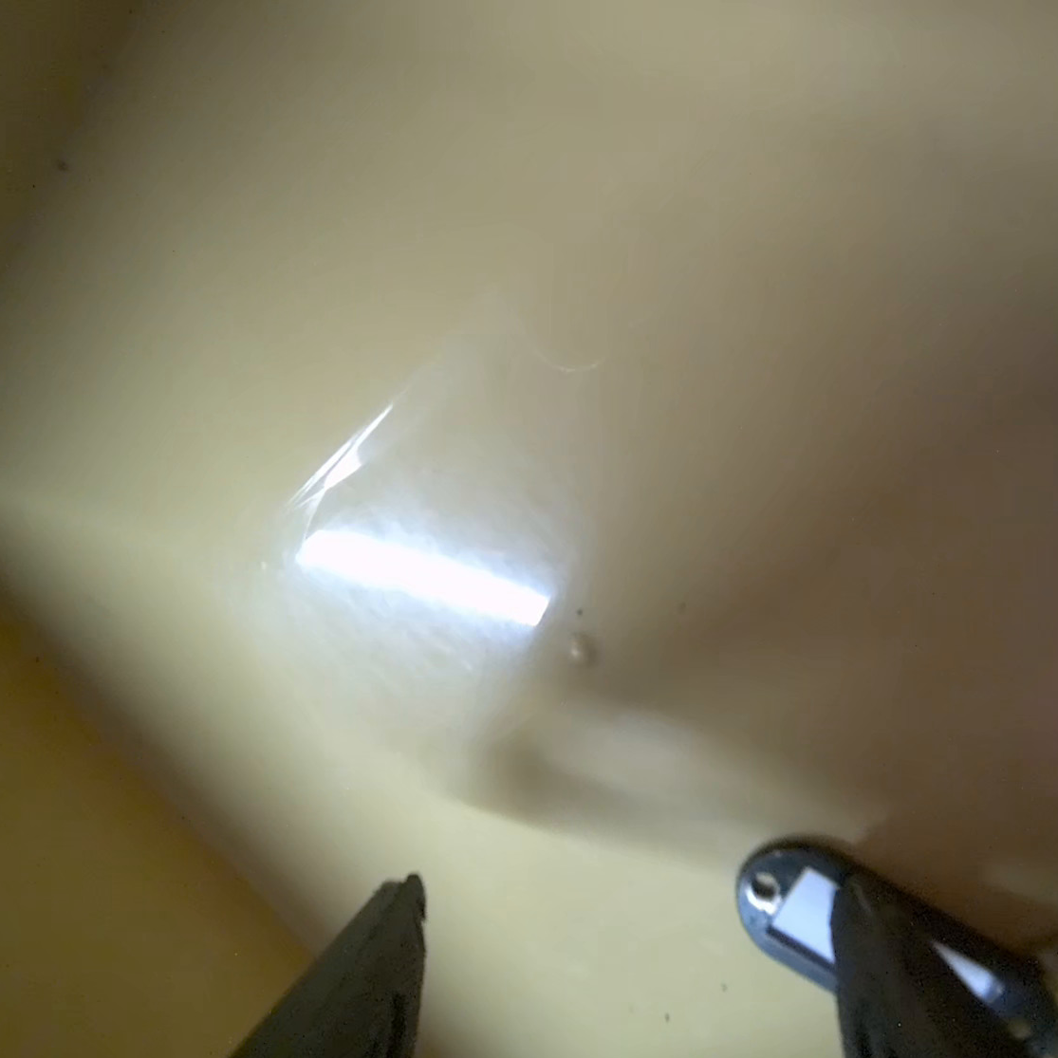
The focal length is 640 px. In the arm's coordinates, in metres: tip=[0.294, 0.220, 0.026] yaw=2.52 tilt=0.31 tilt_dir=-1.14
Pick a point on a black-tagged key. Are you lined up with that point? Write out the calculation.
Black-tagged key: at (788, 914)
Spot straight below the gripper: (643, 854)
Error right in the image: about 0.024 m
Error up in the image: about -0.003 m
Image right, in the arm's axes = (cos(yaw), sin(yaw)) = (cos(2.52), sin(2.52)) = (-0.813, 0.582)
Image up, in the arm's axes = (-sin(yaw), cos(yaw)) = (-0.582, -0.813)
Move = error right * image right + error up * image up = 0.024 * (-0.813, 0.582) + (-0.003) * (-0.582, -0.813) = (-0.018, 0.016) m
Target = tip + move = (0.294, 0.220) + (-0.018, 0.016) = (0.276, 0.236) m
Length of the move = sqrt((-0.018)^2 + 0.016^2) = 0.024 m
Lined up (within 0.02 m)? 0.024 >= 0.02, so no
